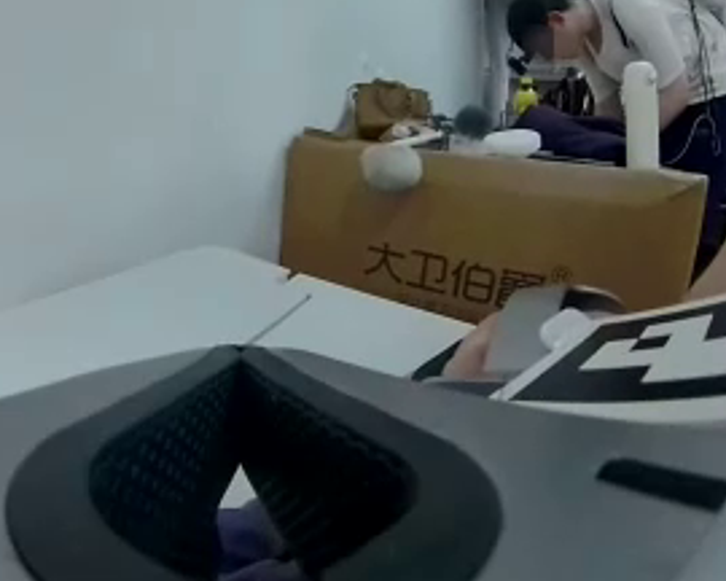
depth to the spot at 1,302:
386 millimeters
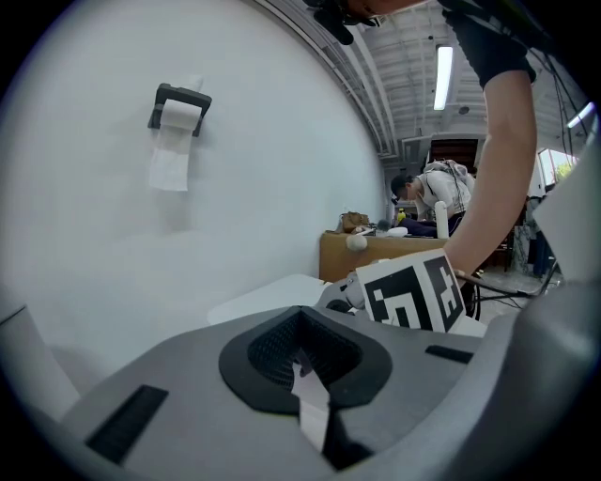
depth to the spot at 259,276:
586 millimeters
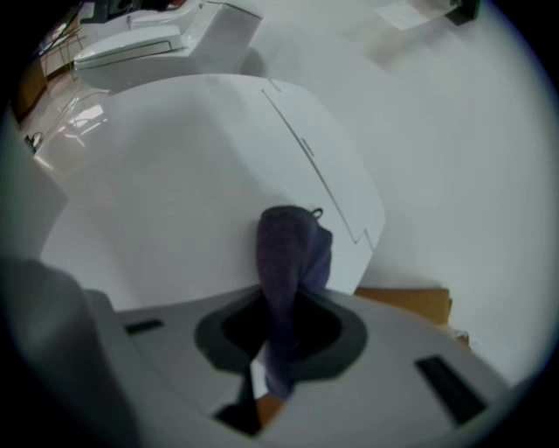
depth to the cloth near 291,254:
100 millimeters
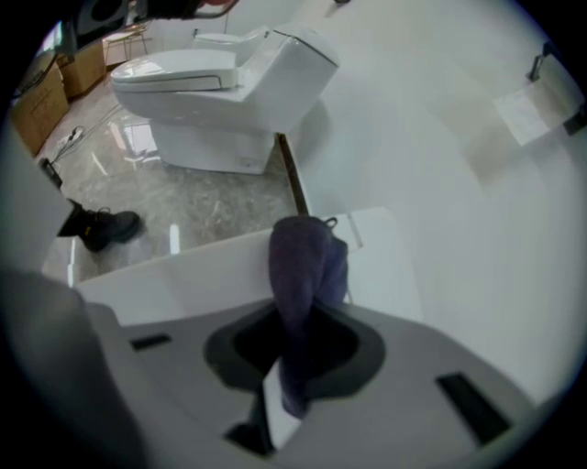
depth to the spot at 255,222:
629 millimeters
